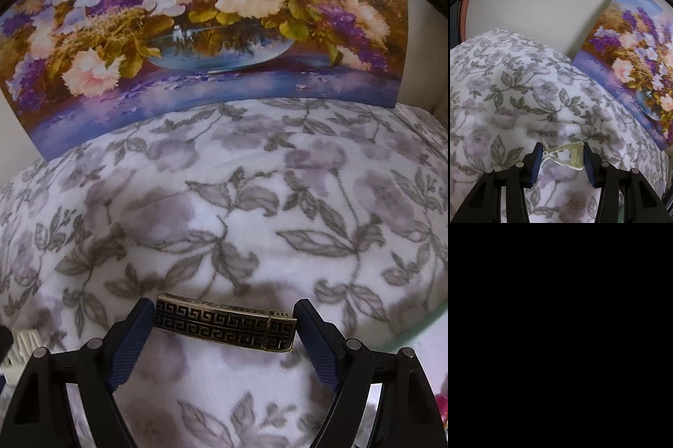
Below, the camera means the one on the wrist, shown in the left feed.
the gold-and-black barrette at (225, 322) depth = 10.1 centimeters
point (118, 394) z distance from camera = 10.7 centimeters
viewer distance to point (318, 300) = 12.8 centimeters
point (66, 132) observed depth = 22.4 centimeters
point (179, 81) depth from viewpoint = 20.8 centimeters
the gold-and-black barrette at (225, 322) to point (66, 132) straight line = 32.0 centimeters
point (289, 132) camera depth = 20.3 centimeters
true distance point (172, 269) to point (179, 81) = 21.5 centimeters
